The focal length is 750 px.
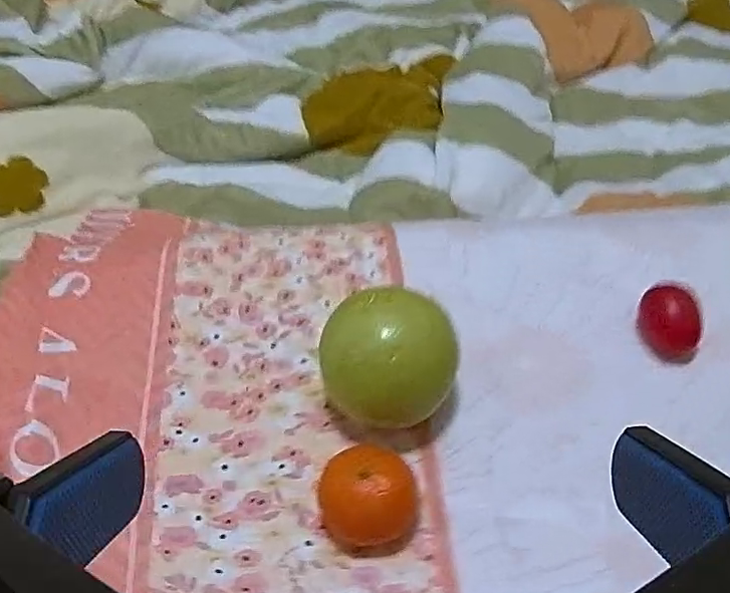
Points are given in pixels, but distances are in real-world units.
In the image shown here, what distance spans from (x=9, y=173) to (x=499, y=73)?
1.716 feet

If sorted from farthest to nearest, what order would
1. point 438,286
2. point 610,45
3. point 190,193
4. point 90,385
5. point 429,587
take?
point 610,45
point 190,193
point 438,286
point 90,385
point 429,587

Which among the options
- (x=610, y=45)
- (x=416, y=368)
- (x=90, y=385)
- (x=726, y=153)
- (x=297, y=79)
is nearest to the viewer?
(x=416, y=368)

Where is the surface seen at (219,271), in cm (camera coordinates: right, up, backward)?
(-7.0, 1.2, -36.0)

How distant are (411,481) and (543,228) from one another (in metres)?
0.19

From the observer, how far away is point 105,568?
25.0 cm

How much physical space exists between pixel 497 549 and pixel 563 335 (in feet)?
0.38

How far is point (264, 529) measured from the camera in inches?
10.49

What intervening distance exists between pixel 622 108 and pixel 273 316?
668 mm

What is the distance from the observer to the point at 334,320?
0.28 meters

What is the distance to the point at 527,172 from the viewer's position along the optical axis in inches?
27.46

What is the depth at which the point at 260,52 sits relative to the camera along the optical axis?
84.6 centimetres

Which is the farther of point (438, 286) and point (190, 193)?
point (190, 193)

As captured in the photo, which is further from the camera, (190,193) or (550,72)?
(550,72)

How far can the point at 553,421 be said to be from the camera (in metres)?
0.30

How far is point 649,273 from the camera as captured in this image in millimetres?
370

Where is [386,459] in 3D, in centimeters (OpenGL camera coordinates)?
(0.7, -5.7, -25.8)

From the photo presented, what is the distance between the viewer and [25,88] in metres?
0.80

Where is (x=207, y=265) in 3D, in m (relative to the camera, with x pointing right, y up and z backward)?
(-0.077, 0.015, -0.362)

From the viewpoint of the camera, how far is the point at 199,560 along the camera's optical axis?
0.26 metres

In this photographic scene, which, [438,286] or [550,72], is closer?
[438,286]

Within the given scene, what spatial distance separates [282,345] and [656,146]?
0.62 metres

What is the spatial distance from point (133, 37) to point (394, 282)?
26.10 inches
